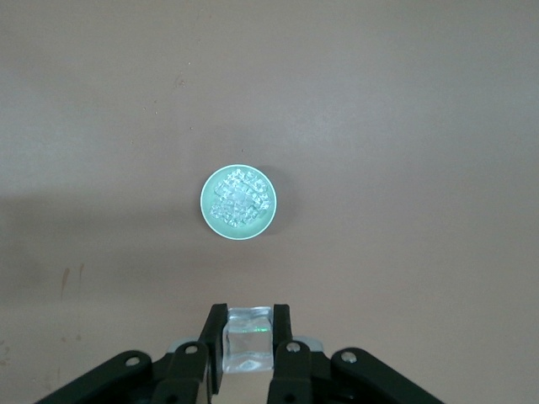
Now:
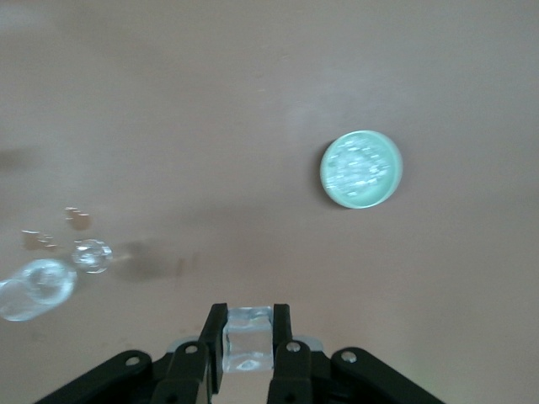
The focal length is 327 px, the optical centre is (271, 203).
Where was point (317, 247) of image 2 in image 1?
[200, 271]
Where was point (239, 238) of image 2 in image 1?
[125, 255]
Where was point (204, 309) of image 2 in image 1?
[86, 320]
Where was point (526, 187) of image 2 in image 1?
[410, 234]
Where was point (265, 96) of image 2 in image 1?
[159, 119]
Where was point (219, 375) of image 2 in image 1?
on the gripper
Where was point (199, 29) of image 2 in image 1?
[98, 48]
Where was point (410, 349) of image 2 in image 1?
hidden
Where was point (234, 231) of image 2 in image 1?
[120, 248]
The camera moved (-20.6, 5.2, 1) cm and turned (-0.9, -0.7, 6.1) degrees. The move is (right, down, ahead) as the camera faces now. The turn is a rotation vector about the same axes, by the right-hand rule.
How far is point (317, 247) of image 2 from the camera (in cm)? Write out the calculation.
In image 1: (200, 271)
Lens distortion: small
Without the rotation = (200, 271) rotated by (0.9, 0.7, -6.1) degrees = (212, 272)
Parallax in x = 212 − 317 = -105 px
Pixels from centre = 212 − 271 = -59 px
Depth = (focal length × move right − pixels from centre × move ahead) ÷ parallax = (327 × (-20.6) − (-59) × 1) ÷ (-105) = (-6736.2 − (-59)) ÷ (-105) = -6677.2 ÷ (-105) = 63.6 cm
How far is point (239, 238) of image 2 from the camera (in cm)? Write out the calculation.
In image 1: (125, 255)
Lens distortion: small
Without the rotation = (125, 255) rotated by (0.9, 0.7, -6.1) degrees = (136, 264)
Parallax in x = 136 − 239 = -103 px
Pixels from centre = 136 − 271 = -135 px
Depth = (focal length × move right − pixels from centre × move ahead) ÷ parallax = (327 × (-20.6) − (-135) × 1) ÷ (-103) = (-6736.2 − (-135)) ÷ (-103) = -6601.2 ÷ (-103) = 64.1 cm
